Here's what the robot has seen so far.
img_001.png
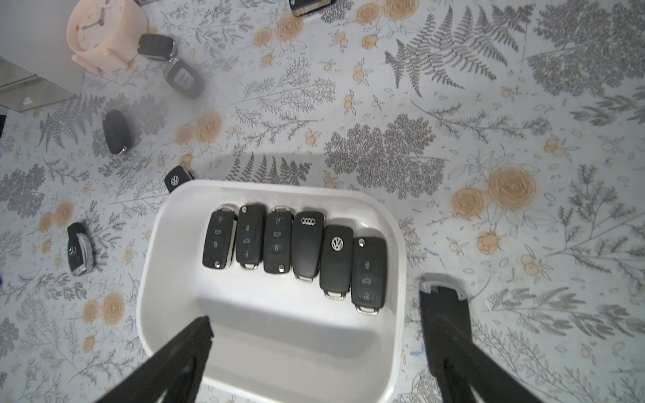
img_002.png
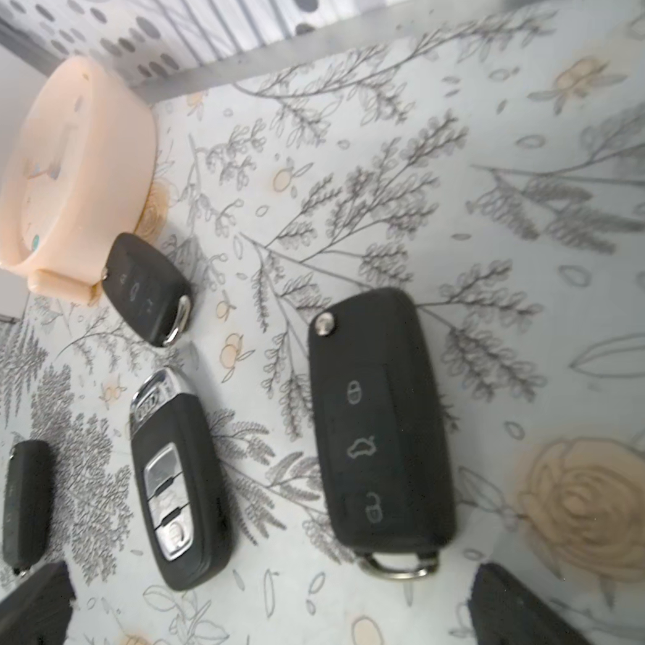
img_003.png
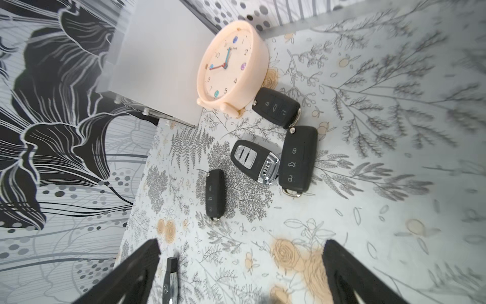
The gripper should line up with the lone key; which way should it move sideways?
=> left
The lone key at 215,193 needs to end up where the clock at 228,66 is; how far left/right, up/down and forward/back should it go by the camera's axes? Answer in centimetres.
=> right: 1.7, then up: 17.8, then forward: 2.2
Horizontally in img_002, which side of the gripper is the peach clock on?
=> left
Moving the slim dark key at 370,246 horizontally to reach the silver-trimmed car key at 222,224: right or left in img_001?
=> left
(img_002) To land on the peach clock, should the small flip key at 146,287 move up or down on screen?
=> up
